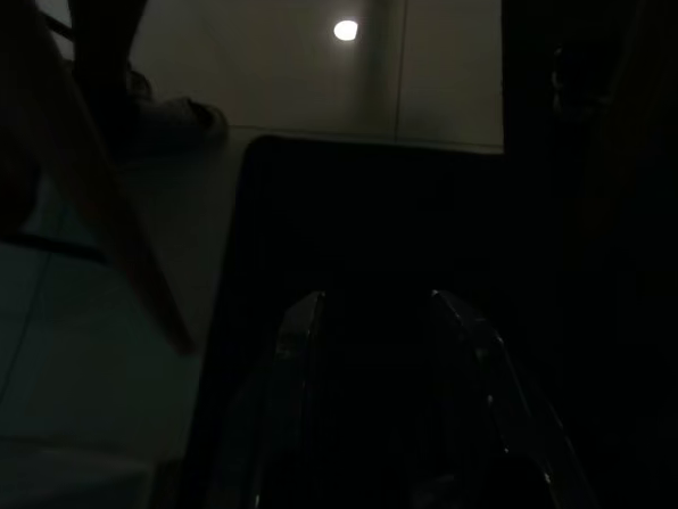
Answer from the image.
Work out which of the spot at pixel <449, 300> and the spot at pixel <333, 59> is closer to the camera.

the spot at pixel <449, 300>

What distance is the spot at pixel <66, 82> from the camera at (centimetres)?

about 32.3 cm

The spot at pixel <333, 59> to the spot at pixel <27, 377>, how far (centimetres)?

about 79.9 cm

